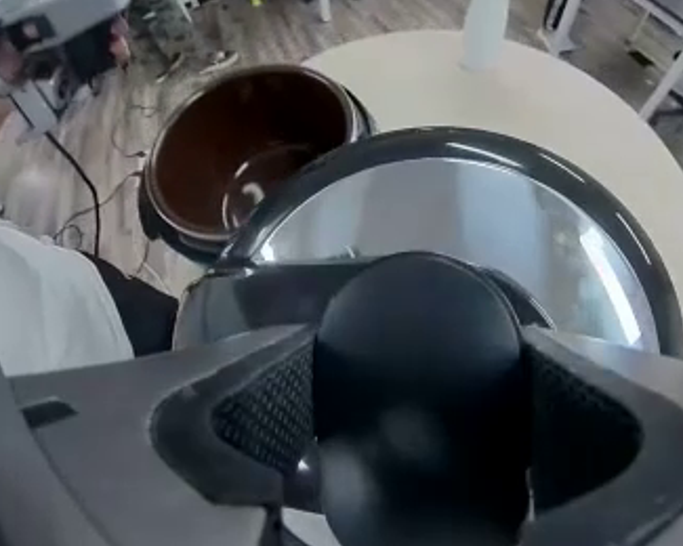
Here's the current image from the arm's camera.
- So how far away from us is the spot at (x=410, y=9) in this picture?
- 178.7cm
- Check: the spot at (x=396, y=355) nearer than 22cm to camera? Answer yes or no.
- yes
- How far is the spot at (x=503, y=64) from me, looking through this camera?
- 55.4cm
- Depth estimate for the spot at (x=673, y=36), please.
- 136.3cm
